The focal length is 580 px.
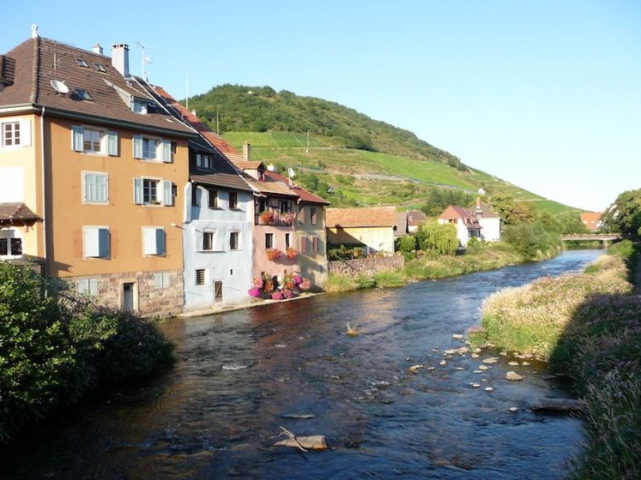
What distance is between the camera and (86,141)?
26600mm

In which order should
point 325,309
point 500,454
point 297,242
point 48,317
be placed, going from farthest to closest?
point 297,242
point 325,309
point 48,317
point 500,454

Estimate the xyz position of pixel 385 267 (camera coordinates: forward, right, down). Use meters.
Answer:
(50.16, 5.66, 2.42)

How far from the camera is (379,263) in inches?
1947

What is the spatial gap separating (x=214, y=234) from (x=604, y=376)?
24.1m

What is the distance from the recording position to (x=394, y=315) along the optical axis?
3023cm

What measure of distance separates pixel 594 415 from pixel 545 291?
15.0 m

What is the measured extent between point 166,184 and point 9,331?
59.6 ft

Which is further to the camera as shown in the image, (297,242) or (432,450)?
(297,242)

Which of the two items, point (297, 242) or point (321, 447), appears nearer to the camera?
point (321, 447)

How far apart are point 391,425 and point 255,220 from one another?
24.5 metres

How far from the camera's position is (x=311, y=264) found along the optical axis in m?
42.1

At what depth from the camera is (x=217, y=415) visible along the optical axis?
46.5ft

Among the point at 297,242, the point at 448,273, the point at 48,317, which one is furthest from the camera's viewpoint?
the point at 448,273

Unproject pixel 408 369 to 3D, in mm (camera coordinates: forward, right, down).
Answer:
(18519, 2831, 4164)

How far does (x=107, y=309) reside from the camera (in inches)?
721

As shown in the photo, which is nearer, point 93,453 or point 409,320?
point 93,453

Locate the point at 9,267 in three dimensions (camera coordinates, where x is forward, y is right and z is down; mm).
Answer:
(13989, -7550, 678)

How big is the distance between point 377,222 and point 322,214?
12661 millimetres

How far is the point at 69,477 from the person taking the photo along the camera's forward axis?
10789mm

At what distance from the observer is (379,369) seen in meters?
18.8

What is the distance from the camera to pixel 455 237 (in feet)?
213

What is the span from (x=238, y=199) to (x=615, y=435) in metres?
28.3
